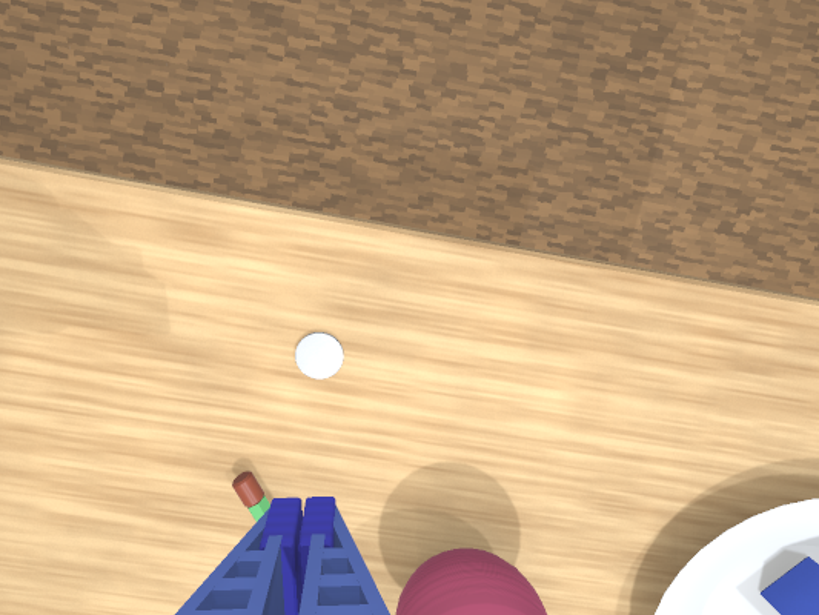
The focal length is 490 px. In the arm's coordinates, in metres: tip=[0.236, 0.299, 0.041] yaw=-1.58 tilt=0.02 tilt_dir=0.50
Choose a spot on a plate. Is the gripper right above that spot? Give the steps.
Plate: at (736, 575)
Going straight down, the gripper lands at: (334, 364)
Offset right in the image ≈ 0.194 m
Offset up in the image ≈ -0.111 m
Image right, in the arm's axes = (cos(yaw), sin(yaw)) = (cos(-1.58), sin(-1.58)) = (-0.009, -1.000)
Image up, in the arm's axes = (-sin(yaw), cos(yaw)) = (1.000, -0.009)
Move = offset right × image right + offset up × image up = 0.194 × (-0.009, -1.000) + (-0.111) × (1.000, -0.009) = (-0.113, -0.193) m
Goal = tip + move = (0.236, 0.299) + (-0.113, -0.193) = (0.123, 0.106) m
Length of the move = √((-0.113)² + (-0.193)²) = 0.224 m
Lined up (within 0.02 m)? 0.224 ≥ 0.02, so no
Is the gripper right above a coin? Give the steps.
Coin: at (318, 355)
Going straight down, the gripper lands at: (334, 364)
Offset right in the image ≈ -0.007 m
Offset up in the image ≈ 0.004 m
Image right, in the arm's axes = (cos(yaw), sin(yaw)) = (cos(-1.58), sin(-1.58)) = (-0.009, -1.000)
Image up, in the arm's axes = (-sin(yaw), cos(yaw)) = (1.000, -0.009)
Move = offset right × image right + offset up × image up = -0.007 × (-0.009, -1.000) + 0.004 × (1.000, -0.009) = (0.004, 0.007) m
Goal = tip + move = (0.236, 0.299) + (0.004, 0.007) = (0.240, 0.306) m
Length of the move = √(0.004² + 0.007²) = 0.008 m
Lined up (within 0.02 m)? 0.008 < 0.02, so yes
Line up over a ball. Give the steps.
Ball: at (474, 614)
Going straight down, the gripper lands at: (334, 364)
Offset right in the image ≈ 0.054 m
Offset up in the image ≈ -0.084 m
Image right, in the arm's axes = (cos(yaw), sin(yaw)) = (cos(-1.58), sin(-1.58)) = (-0.009, -1.000)
Image up, in the arm's axes = (-sin(yaw), cos(yaw)) = (1.000, -0.009)
Move = offset right × image right + offset up × image up = 0.054 × (-0.009, -1.000) + (-0.084) × (1.000, -0.009) = (-0.084, -0.053) m
Goal = tip + move = (0.236, 0.299) + (-0.084, -0.053) = (0.152, 0.246) m
Length of the move = √((-0.084)² + (-0.053)²) = 0.099 m
Lined up to begin with (within 0.02 m)? 0.099 ≥ 0.02, so no
